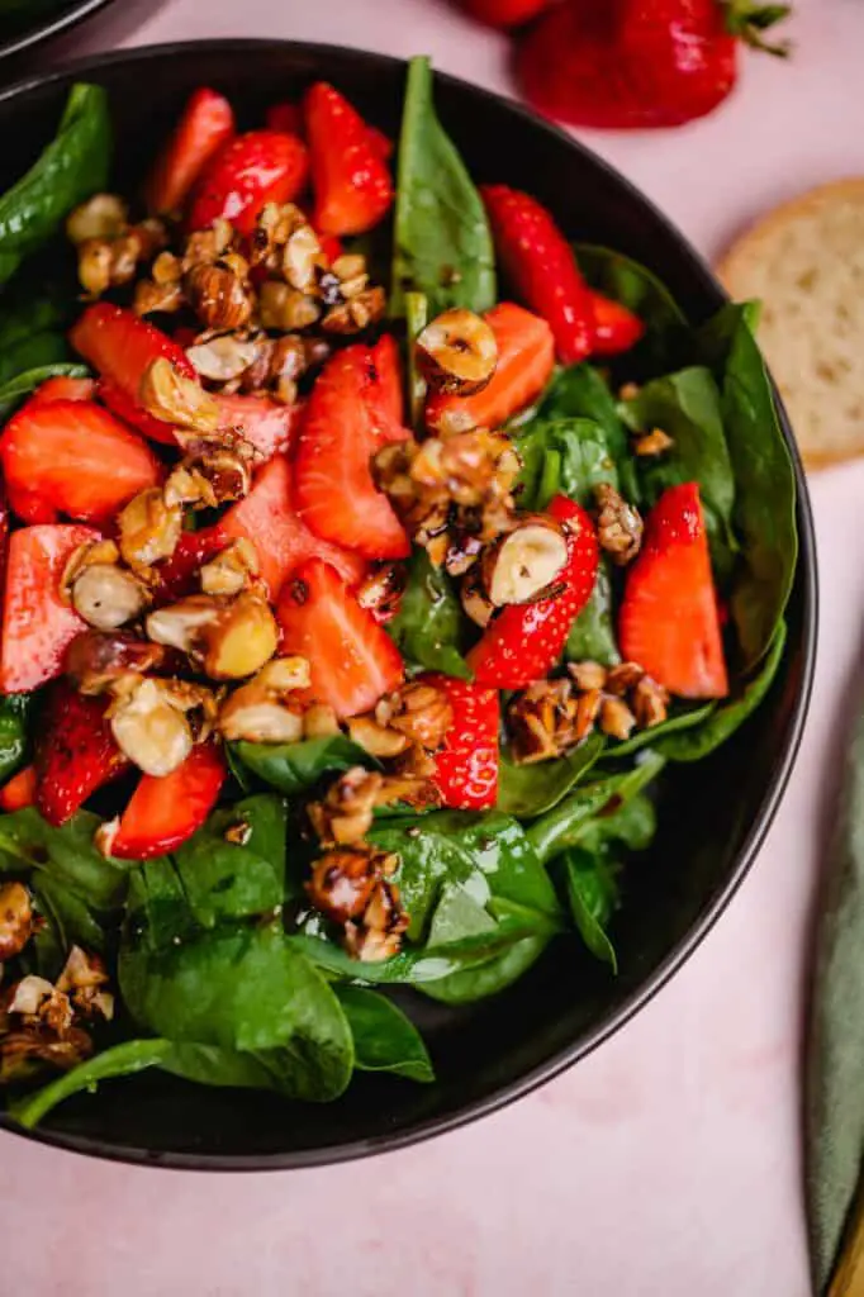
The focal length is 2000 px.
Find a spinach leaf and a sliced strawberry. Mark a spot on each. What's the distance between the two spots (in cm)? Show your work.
Spinach leaf: pixel (754, 481), depth ≈ 36.3 cm
Sliced strawberry: pixel (673, 602), depth ≈ 36.0 cm
Gap in the image plane ≈ 2.7 cm
Depth gap = 36.3 - 36.0 = 0.3 cm
Total distance = √(gap in the image plane² + depth gap²) = √(2.7² + 0.3²) = 2.7 cm
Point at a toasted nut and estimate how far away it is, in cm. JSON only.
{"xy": [219, 632], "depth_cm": 33.2}
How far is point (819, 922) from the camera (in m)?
0.398
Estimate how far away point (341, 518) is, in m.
0.347
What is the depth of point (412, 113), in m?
0.362
